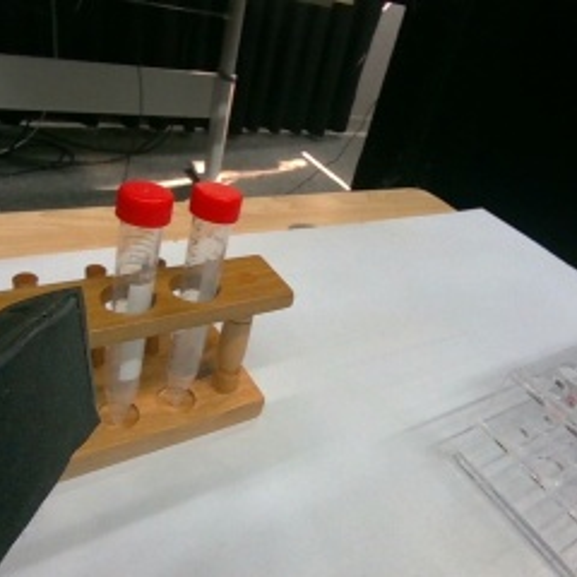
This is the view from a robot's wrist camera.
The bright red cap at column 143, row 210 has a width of 19 mm.
